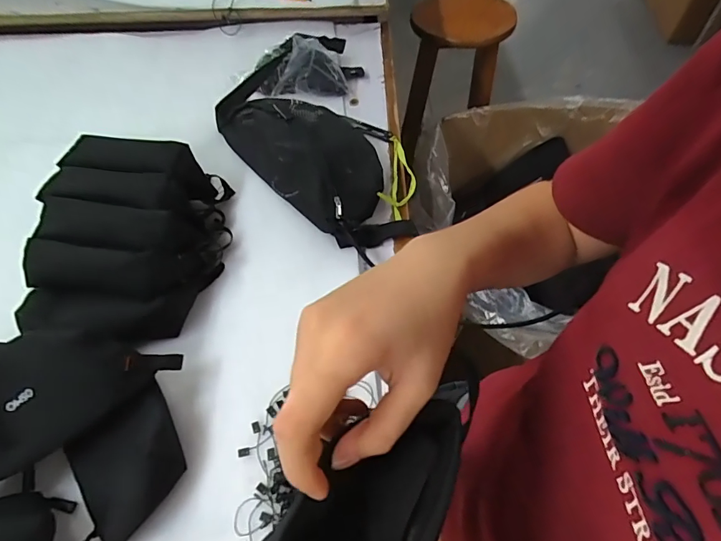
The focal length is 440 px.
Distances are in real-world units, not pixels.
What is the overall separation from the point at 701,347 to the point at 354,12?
0.804m

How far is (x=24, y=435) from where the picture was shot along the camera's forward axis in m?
0.382

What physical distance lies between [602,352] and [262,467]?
1.004 feet

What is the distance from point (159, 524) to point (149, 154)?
1.318ft

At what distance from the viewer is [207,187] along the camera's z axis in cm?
57.7

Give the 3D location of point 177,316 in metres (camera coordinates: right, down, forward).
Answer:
(-0.196, 0.050, 0.476)

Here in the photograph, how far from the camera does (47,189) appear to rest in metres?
0.521

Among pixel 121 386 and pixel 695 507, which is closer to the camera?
pixel 695 507

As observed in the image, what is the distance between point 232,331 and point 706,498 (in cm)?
41.9

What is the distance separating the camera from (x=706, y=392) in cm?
19.7

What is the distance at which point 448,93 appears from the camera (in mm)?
1431

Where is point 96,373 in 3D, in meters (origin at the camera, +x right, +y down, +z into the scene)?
(-0.234, 0.091, 0.393)

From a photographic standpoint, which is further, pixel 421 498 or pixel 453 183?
pixel 453 183

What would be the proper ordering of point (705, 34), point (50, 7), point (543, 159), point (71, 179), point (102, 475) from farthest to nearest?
point (705, 34), point (543, 159), point (50, 7), point (71, 179), point (102, 475)

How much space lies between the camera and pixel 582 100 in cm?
98.4

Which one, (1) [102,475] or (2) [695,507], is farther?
(1) [102,475]

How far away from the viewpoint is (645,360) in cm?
22.1

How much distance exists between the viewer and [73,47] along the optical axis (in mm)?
846

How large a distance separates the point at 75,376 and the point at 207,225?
232 millimetres

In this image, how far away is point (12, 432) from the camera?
379 millimetres

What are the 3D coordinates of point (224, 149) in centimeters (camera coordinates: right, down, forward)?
(-19.8, -17.6, 64.6)

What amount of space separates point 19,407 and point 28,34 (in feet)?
2.584

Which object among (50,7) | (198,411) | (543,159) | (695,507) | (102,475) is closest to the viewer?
(695,507)
